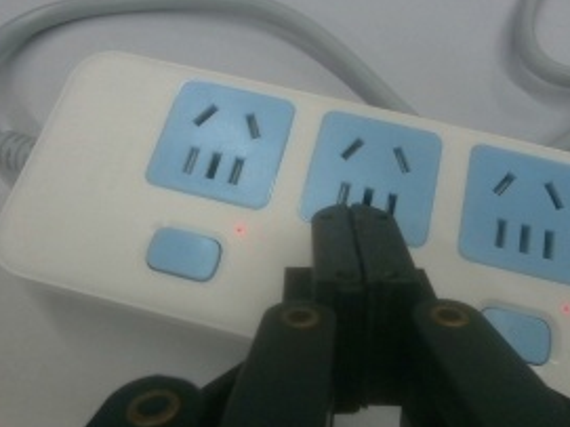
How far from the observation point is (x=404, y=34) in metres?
0.17

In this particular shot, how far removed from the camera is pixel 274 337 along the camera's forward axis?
0.07 metres

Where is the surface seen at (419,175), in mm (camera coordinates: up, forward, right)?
(10, 122, 36)

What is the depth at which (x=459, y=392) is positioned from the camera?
0.05 m

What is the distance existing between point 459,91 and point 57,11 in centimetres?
15.4

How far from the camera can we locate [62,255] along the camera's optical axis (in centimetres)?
11.8

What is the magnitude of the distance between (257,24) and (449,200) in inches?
4.16

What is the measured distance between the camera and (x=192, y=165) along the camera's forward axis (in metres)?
0.12

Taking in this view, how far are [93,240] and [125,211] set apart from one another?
0.035 feet

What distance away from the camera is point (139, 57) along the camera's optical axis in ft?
0.45

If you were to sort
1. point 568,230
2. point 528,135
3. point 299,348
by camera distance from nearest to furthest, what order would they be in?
point 299,348, point 568,230, point 528,135

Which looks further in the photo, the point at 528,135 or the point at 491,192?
the point at 528,135

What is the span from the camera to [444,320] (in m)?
0.07

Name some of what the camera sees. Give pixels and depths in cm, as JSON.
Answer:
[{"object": "power strip", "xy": [106, 171], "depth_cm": 12.5}]

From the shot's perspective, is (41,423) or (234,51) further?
(234,51)

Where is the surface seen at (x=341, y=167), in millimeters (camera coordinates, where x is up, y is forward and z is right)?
(13, 123, 16)

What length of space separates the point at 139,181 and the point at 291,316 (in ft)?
0.23

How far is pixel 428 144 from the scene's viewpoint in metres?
0.12
